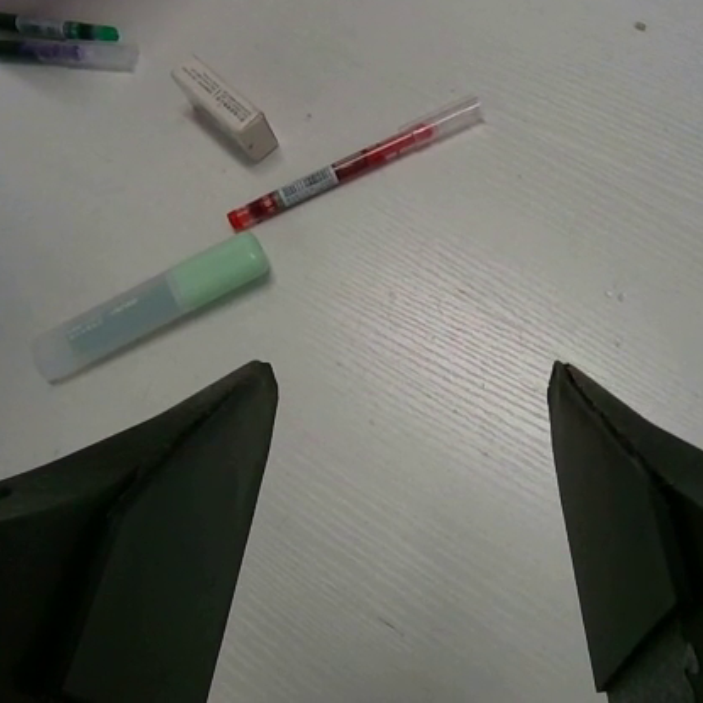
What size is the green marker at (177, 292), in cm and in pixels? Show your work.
True size: about 12.2 cm
Opposite edges: (36, 364), (262, 249)
Apparent size = sqrt((262 - 36)^2 + (364 - 249)^2) = 254 px
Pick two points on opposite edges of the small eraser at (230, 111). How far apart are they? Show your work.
True size: about 6.0 cm
Opposite edges: (181, 66), (272, 149)
Apparent size = sqrt((272 - 181)^2 + (149 - 66)^2) = 123 px
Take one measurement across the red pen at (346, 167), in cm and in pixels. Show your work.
True size: about 14.1 cm
Opposite edges: (229, 221), (480, 106)
Apparent size = sqrt((480 - 229)^2 + (221 - 106)^2) = 276 px
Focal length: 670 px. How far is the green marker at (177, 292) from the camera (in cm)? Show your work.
Distance from the camera = focal length * true size / apparent size = 670 * 12.2 / 254 = 32.2 cm
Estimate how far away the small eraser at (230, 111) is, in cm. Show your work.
Distance from the camera = focal length * true size / apparent size = 670 * 6.0 / 123 = 32.7 cm
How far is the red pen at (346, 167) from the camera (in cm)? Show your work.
Distance from the camera = focal length * true size / apparent size = 670 * 14.1 / 276 = 34.2 cm
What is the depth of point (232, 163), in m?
0.349
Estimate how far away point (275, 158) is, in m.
0.348
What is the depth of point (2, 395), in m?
0.316
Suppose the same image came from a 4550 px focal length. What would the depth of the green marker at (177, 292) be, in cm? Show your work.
Distance from the camera = focal length * true size / apparent size = 4550 * 12.2 / 254 = 218.5 cm
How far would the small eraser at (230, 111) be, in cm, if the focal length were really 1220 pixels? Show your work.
Distance from the camera = focal length * true size / apparent size = 1220 * 6.0 / 123 = 59.5 cm
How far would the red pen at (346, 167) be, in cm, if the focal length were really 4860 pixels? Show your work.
Distance from the camera = focal length * true size / apparent size = 4860 * 14.1 / 276 = 248.3 cm
